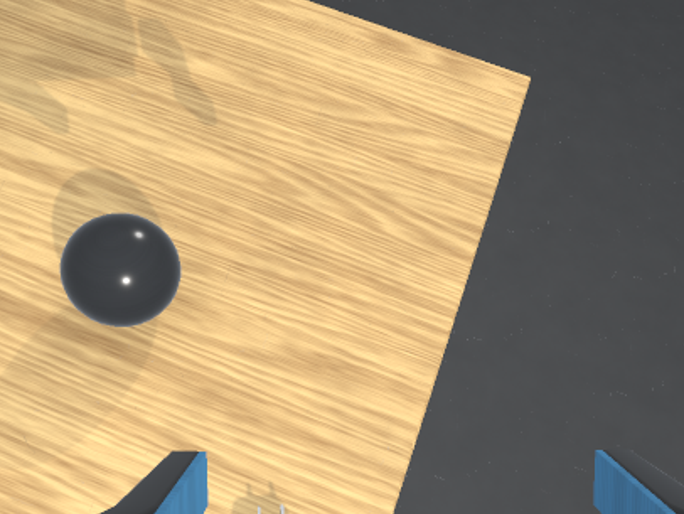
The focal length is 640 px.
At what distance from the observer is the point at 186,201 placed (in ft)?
1.56

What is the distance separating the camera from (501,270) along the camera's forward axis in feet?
4.22

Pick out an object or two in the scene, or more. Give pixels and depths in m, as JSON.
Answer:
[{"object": "ball", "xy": [120, 270], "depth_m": 0.363}]

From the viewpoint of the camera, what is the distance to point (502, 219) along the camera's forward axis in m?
1.36

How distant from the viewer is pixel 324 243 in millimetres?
469

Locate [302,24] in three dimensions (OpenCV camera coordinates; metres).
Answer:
(-0.036, -0.213, 0.608)

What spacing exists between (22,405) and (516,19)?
1706 millimetres

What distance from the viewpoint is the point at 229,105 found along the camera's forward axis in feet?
1.76

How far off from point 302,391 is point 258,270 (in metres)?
0.10

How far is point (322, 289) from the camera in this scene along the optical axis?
446 mm

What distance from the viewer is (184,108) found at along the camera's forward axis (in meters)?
0.53

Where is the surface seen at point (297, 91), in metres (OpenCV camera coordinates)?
(-0.038, -0.139, 0.556)

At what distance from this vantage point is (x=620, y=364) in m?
1.19
